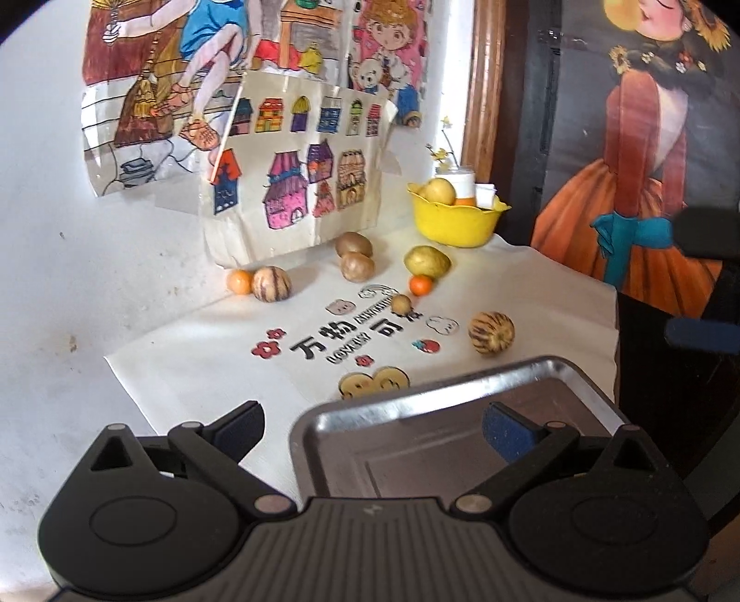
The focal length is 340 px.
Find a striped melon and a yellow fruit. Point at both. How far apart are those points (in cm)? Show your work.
Striped melon: at (491, 332), depth ≈ 35.9 cm
Yellow fruit: at (440, 191), depth ≈ 59.0 cm
Offset in the image plane ≈ 25.0 cm
Depth offset = 59.0 - 35.9 = 23.1 cm
Straight-line distance = √(offset in the image plane² + depth offset²) = √(25.0² + 23.1²) = 34.0 cm
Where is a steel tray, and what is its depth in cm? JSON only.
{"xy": [416, 412], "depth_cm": 29.1}
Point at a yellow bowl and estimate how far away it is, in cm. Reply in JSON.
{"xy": [456, 222], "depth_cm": 62.2}
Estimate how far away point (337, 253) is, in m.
0.594
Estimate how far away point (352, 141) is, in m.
0.522
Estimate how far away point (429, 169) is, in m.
0.746
